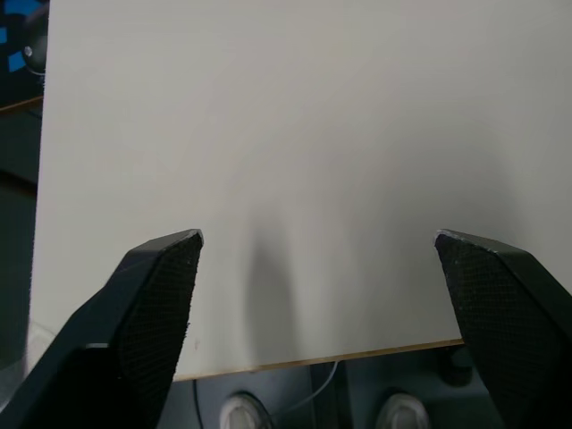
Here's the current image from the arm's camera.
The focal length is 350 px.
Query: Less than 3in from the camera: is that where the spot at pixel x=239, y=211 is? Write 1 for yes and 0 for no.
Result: 0
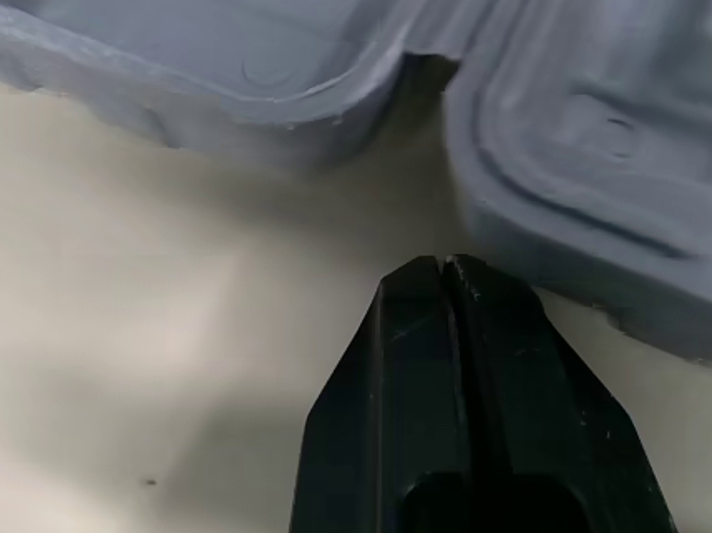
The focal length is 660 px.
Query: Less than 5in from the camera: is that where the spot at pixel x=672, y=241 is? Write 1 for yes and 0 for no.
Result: 1
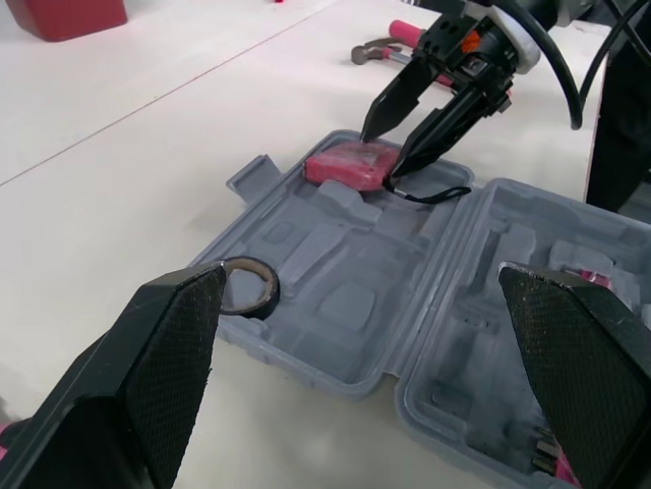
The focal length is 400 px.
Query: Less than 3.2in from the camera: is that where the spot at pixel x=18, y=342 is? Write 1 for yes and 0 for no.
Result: 0
